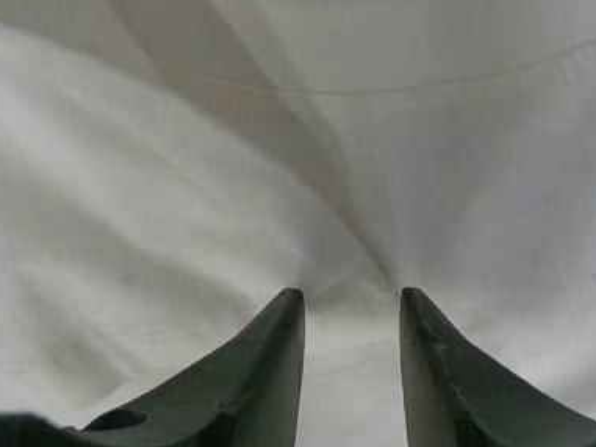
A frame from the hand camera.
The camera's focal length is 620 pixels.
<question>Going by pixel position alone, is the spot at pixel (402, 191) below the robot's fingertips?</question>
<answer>no</answer>
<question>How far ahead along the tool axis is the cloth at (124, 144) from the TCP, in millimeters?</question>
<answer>~30 mm</answer>
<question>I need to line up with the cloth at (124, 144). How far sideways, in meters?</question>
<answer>0.056 m to the left</answer>
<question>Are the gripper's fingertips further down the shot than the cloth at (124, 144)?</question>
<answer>yes</answer>
